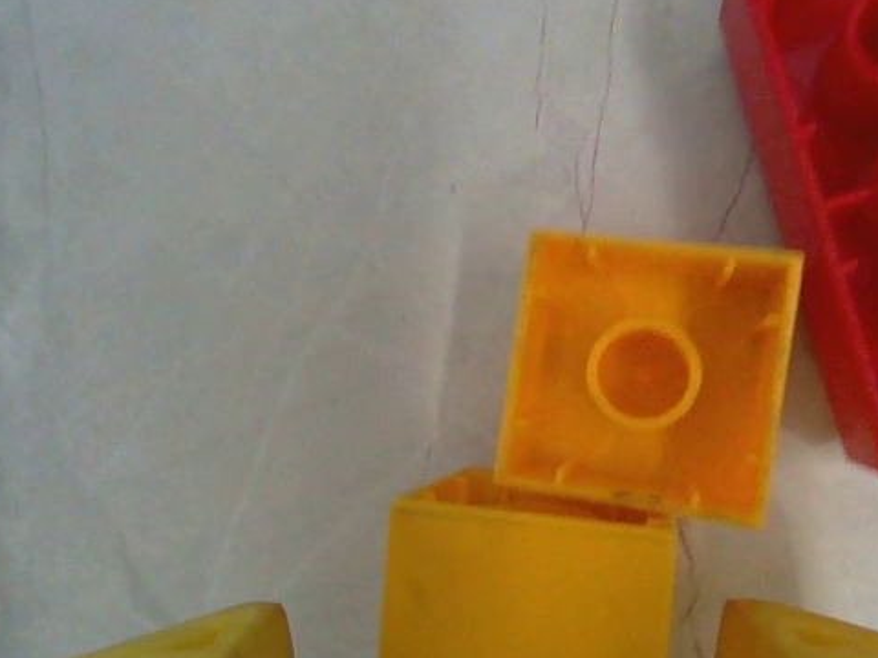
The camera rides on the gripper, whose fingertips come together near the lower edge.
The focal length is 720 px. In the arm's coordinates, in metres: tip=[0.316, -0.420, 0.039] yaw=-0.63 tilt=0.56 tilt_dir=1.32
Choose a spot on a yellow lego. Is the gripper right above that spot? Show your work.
Yellow lego: pixel (525, 653)
Going straight down, the gripper lands at: (502, 643)
Gap right in the image ≈ 0.007 m
Gap up in the image ≈ 0.004 m
Image right, in the arm's axes = (cos(yaw), sin(yaw)) = (cos(-0.63), sin(-0.63)) = (0.808, -0.589)
Image up, in the arm's axes = (-sin(yaw), cos(yaw)) = (0.589, 0.808)
Move = gap right × image right + gap up × image up = 0.007 × (0.808, -0.589) + 0.004 × (0.589, 0.808) = (0.008, -0.001) m
Target = tip + move = (0.316, -0.420) + (0.008, -0.001) = (0.324, -0.421) m
Distance to move = √(0.008² + (-0.001)²) = 0.008 m
Lined up (within 0.02 m)? 0.008 < 0.02, so yes
